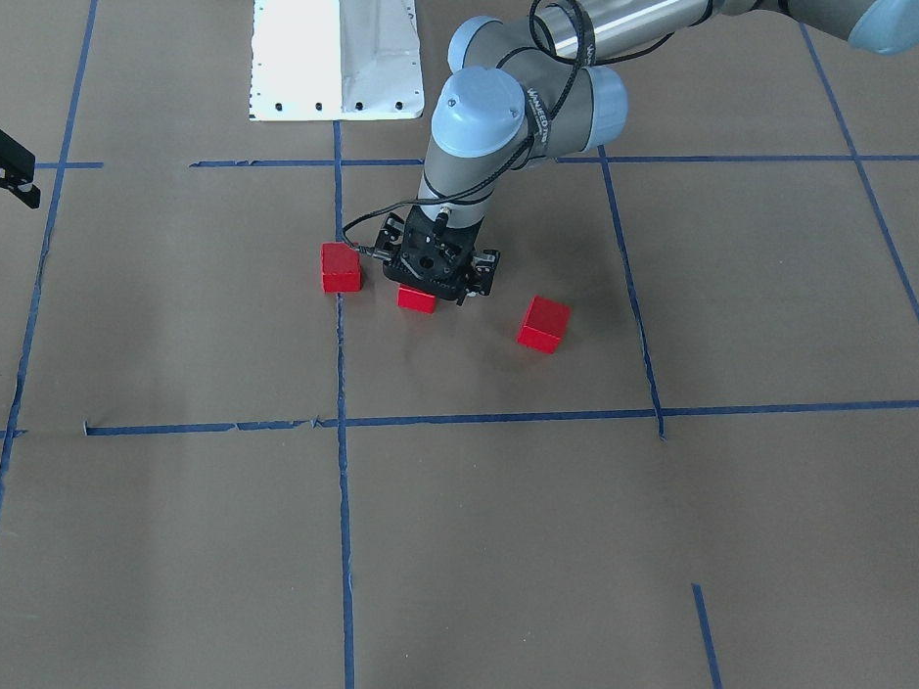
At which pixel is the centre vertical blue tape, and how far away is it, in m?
(346, 549), 0.776 m
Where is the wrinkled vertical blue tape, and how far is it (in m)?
(610, 195), 0.997 m
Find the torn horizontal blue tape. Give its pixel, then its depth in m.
(160, 429), 0.820 m
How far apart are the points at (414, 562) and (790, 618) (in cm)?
42.7
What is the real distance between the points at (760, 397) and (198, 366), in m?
0.725
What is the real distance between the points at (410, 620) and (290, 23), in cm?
84.1
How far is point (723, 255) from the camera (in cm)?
96.0
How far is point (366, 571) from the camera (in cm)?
76.5
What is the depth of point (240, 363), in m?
0.860
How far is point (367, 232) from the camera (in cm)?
94.9
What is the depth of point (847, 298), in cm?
93.5
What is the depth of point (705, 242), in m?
0.967
